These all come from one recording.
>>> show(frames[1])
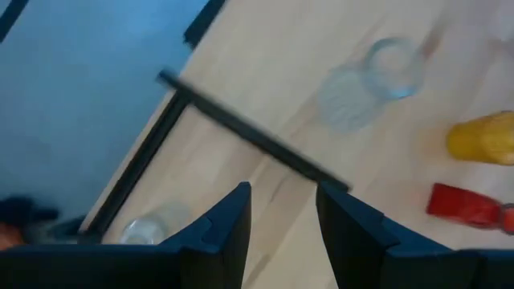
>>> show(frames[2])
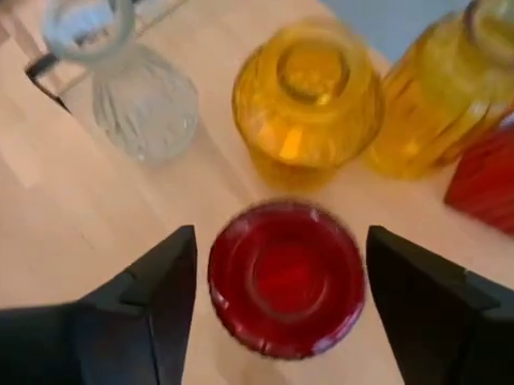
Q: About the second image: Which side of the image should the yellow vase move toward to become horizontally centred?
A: left
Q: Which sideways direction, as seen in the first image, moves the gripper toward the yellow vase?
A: right
